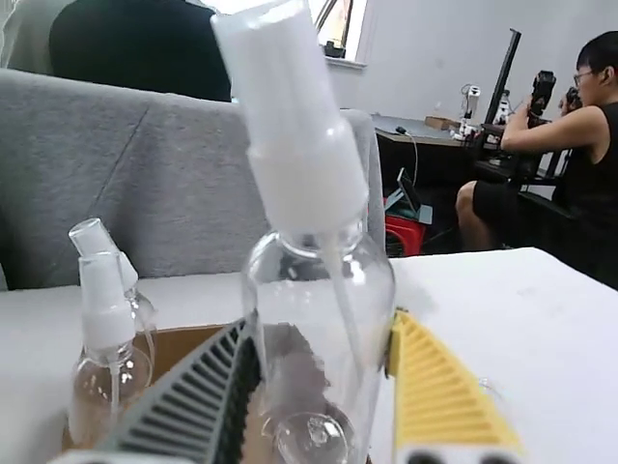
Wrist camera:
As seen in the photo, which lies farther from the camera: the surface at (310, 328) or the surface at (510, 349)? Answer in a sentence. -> The surface at (510, 349) is the farther one.
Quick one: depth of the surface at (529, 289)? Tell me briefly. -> Roughly 58.5 cm from the viewpoint.
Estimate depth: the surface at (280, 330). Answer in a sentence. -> It's 11.5 cm away.
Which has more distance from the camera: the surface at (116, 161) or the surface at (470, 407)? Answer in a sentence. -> I'd go with the surface at (116, 161).
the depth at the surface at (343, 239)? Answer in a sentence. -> It's 10.9 cm away.
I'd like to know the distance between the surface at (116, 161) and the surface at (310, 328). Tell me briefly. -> 44.0 cm or so.
